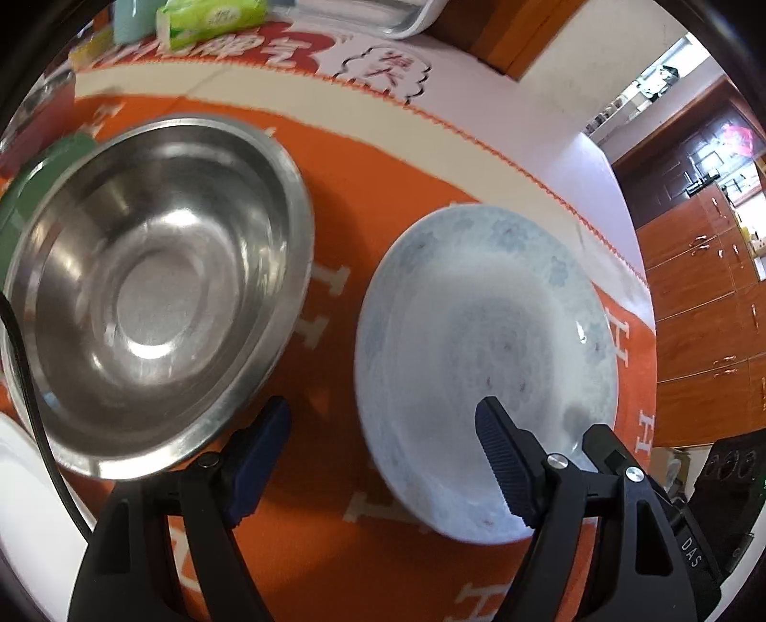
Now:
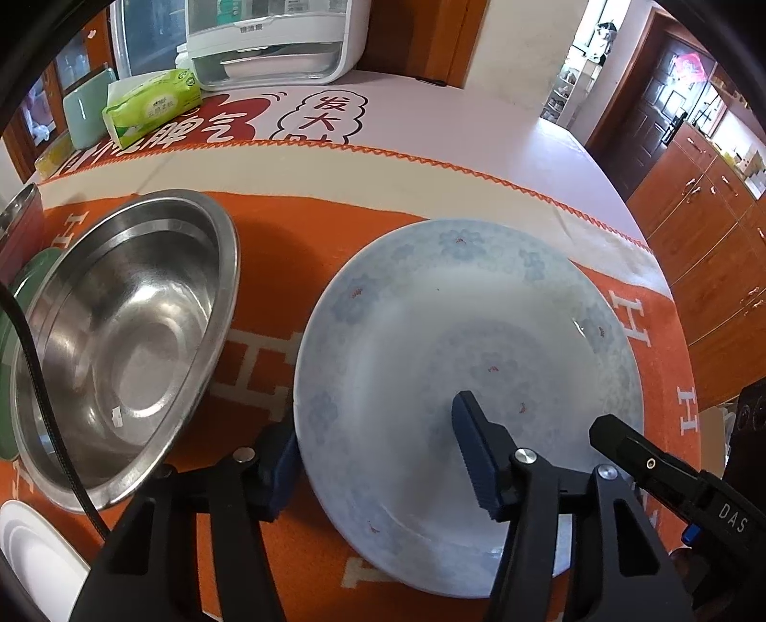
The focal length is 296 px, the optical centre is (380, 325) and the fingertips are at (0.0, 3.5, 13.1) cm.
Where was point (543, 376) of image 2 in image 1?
[543, 366]
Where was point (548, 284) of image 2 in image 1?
[565, 292]
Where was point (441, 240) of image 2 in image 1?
[494, 225]
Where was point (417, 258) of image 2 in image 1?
[471, 234]
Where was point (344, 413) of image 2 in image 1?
[386, 348]
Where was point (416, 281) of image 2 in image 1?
[466, 254]
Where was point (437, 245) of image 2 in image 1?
[490, 229]
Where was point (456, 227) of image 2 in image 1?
[510, 219]
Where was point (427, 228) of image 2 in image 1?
[489, 212]
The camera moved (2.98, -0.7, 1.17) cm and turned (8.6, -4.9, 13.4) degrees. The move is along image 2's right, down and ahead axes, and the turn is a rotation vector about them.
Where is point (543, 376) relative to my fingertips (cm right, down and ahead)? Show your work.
Match in image 1: (543, 366)
Lens distortion: too large to triangulate
Estimated depth ≈ 13.6 cm
Right of the camera ≈ 8.5 cm
Down from the camera ≈ 2.7 cm
From the fingertips = (right, down, depth) - fingertips = (8.5, 2.7, 13.6) - (0.0, 3.5, 13.1) = (8.5, -0.8, 0.5) cm
Between the fingers? no
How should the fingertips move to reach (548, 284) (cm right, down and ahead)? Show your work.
Match in image 1: (565, 292)
Lens distortion: too large to triangulate
Estimated depth ≈ 14.8 cm
Right of the camera ≈ 9.5 cm
Down from the camera ≈ -2.3 cm
From the fingertips = (right, down, depth) - fingertips = (9.5, -2.3, 14.8) - (0.0, 3.5, 13.1) = (9.5, -5.8, 1.7) cm
Between the fingers? no
